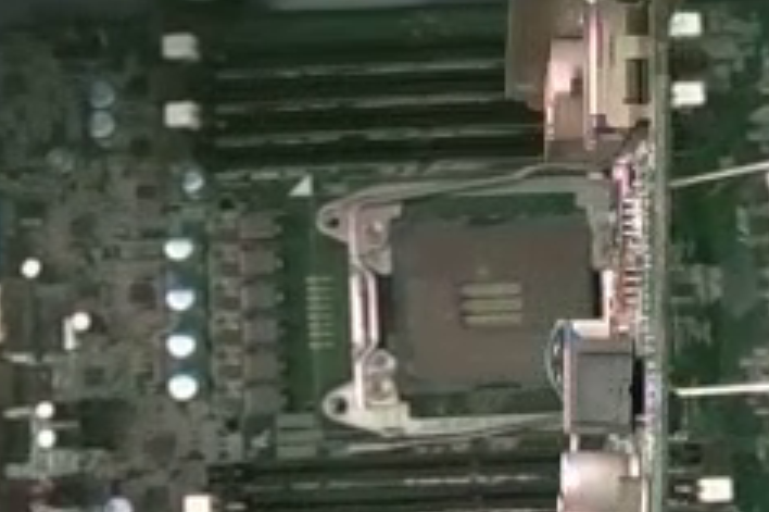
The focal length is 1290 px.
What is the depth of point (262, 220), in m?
0.382
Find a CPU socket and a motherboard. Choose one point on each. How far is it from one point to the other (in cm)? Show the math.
CPU socket: at (470, 275), depth ≈ 38.4 cm
Motherboard: at (252, 275), depth ≈ 38.2 cm
Gap in the image plane ≈ 6.5 cm
Depth gap = 38.4 − 38.2 = 0.2 cm
Straight-line distance = √(gap in the image plane² + depth gap²) = √(6.5² + 0.2²) = 6.5 cm
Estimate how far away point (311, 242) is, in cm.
38.6
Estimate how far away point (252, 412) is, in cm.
38.0
